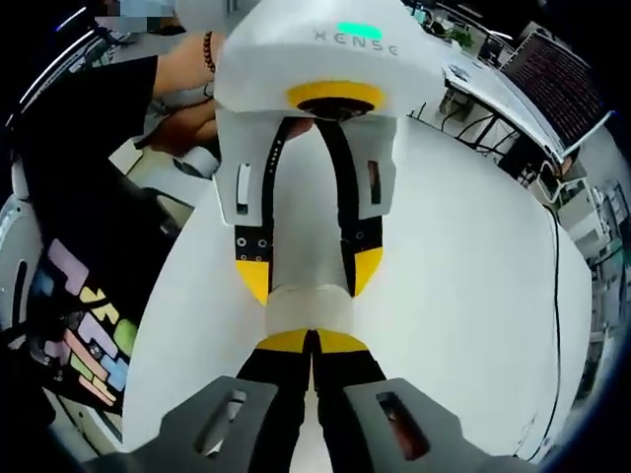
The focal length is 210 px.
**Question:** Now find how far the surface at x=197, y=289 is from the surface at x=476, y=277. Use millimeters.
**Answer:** Best guess: 275 millimeters.

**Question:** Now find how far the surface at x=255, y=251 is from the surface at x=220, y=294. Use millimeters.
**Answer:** Best guess: 63 millimeters.

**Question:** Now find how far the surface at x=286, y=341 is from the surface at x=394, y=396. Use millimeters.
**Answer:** Best guess: 60 millimeters.

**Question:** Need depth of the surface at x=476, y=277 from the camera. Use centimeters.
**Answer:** 17.0 centimeters or so.

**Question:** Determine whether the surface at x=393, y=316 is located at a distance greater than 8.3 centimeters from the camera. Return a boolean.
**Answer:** True

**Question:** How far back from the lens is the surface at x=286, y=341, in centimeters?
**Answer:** The depth is 9.4 centimeters.

